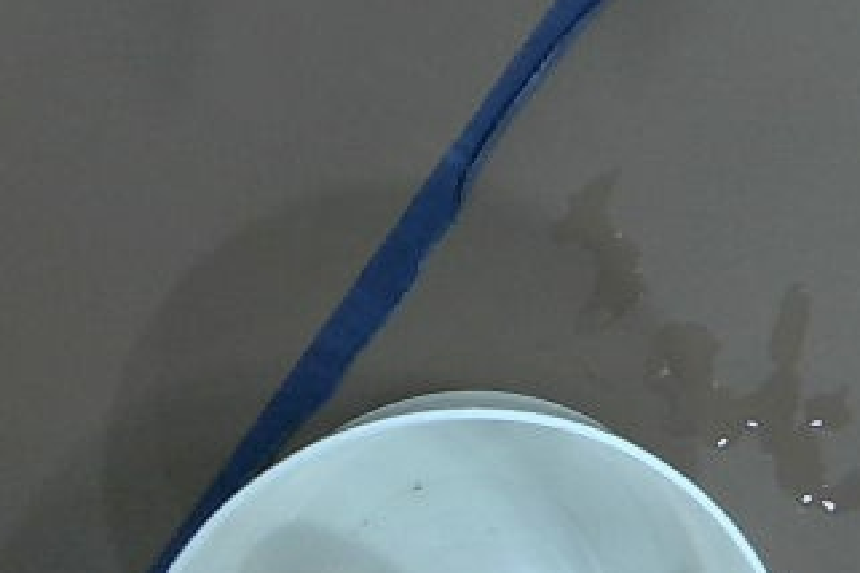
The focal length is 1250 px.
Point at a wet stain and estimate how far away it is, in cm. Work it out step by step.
Pixel: (585, 223)
Edge pixels: (581, 190), (616, 316)
Span in the image = √((616 - 581)² + (316 - 190)²) = 131 px
Physical span ≈ 2.8 cm
Depth = focal length × physical span / span in the image = 1250 × 2.8 / 131 = 26.7 cm
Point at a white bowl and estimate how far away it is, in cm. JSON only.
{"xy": [478, 536], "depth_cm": 26.4}
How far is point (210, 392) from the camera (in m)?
0.257
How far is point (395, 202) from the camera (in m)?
0.256
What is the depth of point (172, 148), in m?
0.250
